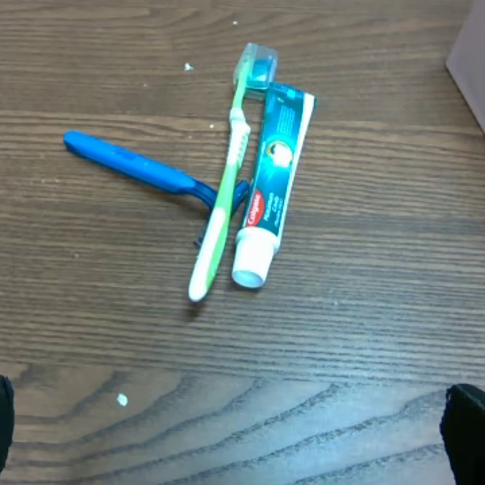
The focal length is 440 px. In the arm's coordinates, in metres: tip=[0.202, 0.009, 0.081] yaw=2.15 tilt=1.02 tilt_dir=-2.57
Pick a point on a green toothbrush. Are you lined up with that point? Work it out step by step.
Green toothbrush: pixel (259, 59)
Going straight down, the gripper lands at: (226, 454)
Offset right in the picture ≈ 0.018 m
Offset up in the picture ≈ 0.233 m
Picture right, in the arm's axes = (cos(yaw), sin(yaw)) = (cos(2.15), sin(2.15)) = (-0.547, 0.837)
Picture up, in the arm's axes = (-sin(yaw), cos(yaw)) = (-0.837, -0.547)
Move = offset right × picture right + offset up × picture up = 0.018 × (-0.547, 0.837) + 0.233 × (-0.837, -0.547) = (-0.205, -0.112) m
Target = tip + move = (0.202, 0.009) + (-0.205, -0.112) = (-0.003, -0.103) m
Distance to move = √((-0.205)² + (-0.112)²) = 0.234 m
Lined up (within 0.02 m)? 0.234 ≥ 0.02, so no
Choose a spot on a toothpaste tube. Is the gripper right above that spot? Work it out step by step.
Toothpaste tube: pixel (288, 109)
Going straight down, the gripper lands at: (226, 454)
Offset right in the picture ≈ 0.034 m
Offset up in the picture ≈ 0.184 m
Picture right, in the arm's axes = (cos(yaw), sin(yaw)) = (cos(2.15), sin(2.15)) = (-0.547, 0.837)
Picture up, in the arm's axes = (-sin(yaw), cos(yaw)) = (-0.837, -0.547)
Move = offset right × picture right + offset up × picture up = 0.034 × (-0.547, 0.837) + 0.184 × (-0.837, -0.547) = (-0.173, -0.072) m
Target = tip + move = (0.202, 0.009) + (-0.173, -0.072) = (0.029, -0.063) m
Distance to move = √((-0.173)² + (-0.072)²) = 0.187 m
Lined up (within 0.02 m)? 0.187 ≥ 0.02, so no
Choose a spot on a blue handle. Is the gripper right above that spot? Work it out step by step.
Blue handle: pixel (105, 154)
Going straight down, the gripper lands at: (226, 454)
Offset right in the picture ≈ -0.068 m
Offset up in the picture ≈ 0.150 m
Picture right, in the arm's axes = (cos(yaw), sin(yaw)) = (cos(2.15), sin(2.15)) = (-0.547, 0.837)
Picture up, in the arm's axes = (-sin(yaw), cos(yaw)) = (-0.837, -0.547)
Move = offset right × picture right + offset up × picture up = -0.068 × (-0.547, 0.837) + 0.150 × (-0.837, -0.547) = (-0.088, -0.139) m
Target = tip + move = (0.202, 0.009) + (-0.088, -0.139) = (0.114, -0.130) m
Distance to move = √((-0.088)² + (-0.139)²) = 0.165 m
Lined up (within 0.02 m)? 0.165 ≥ 0.02, so no
